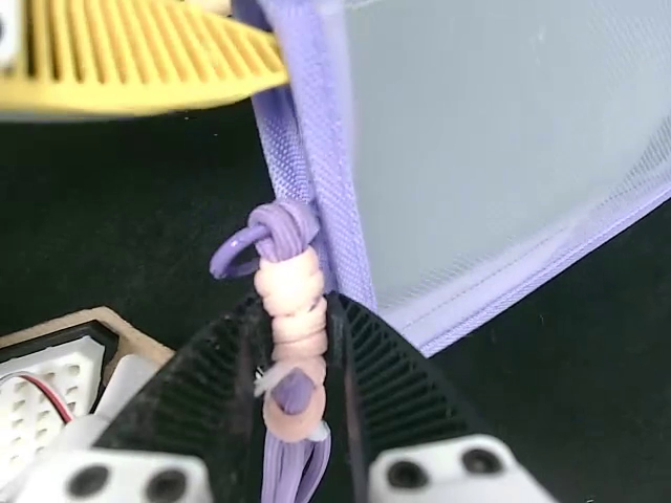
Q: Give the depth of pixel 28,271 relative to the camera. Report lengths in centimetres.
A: Pixel 28,271 sits about 20.0 cm away.
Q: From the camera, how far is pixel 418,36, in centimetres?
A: Somewhere near 19.4 cm.
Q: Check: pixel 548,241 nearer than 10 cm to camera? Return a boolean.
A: false
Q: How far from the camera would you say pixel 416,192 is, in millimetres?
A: The depth is 216 mm.
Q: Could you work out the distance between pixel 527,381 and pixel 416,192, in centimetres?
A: Looks like 12.6 cm.
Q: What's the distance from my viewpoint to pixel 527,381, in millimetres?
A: Somewhere near 258 mm.
